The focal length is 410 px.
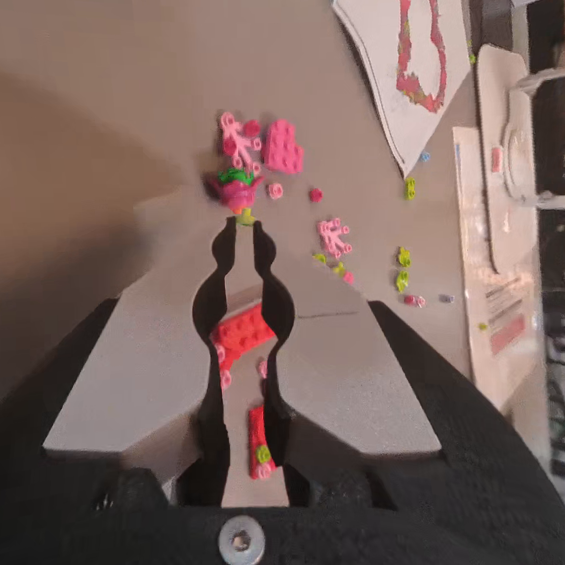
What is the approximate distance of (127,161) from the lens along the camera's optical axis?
0.144 meters

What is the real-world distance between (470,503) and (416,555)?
14mm

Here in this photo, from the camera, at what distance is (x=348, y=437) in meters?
0.069

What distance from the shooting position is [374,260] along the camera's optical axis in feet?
0.893

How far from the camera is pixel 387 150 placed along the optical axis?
0.280 m

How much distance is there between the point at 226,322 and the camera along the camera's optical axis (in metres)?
0.175

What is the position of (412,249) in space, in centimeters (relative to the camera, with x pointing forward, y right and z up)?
(31.0, 9.4, 2.6)

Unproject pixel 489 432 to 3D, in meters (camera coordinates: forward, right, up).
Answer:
(0.072, 0.034, -0.024)

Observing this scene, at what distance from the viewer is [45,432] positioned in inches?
2.57

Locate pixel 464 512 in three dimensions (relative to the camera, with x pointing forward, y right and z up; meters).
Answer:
(0.061, 0.025, -0.032)

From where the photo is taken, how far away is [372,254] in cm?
27.0

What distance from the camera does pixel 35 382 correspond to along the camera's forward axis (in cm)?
7.3

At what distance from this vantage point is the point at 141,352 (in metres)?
0.081
